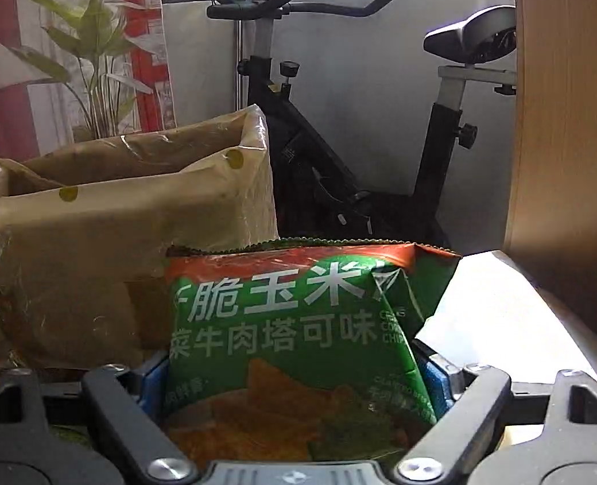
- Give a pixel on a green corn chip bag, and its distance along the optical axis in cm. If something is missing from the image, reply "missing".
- [291, 322], 11.4 centimeters
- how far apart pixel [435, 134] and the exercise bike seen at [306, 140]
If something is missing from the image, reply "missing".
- approximately 38.5 centimeters
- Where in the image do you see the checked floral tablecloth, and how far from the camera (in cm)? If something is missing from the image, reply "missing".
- missing
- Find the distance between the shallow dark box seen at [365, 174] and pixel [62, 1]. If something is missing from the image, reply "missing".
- missing
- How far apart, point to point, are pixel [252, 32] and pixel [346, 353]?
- approximately 161.8 centimeters
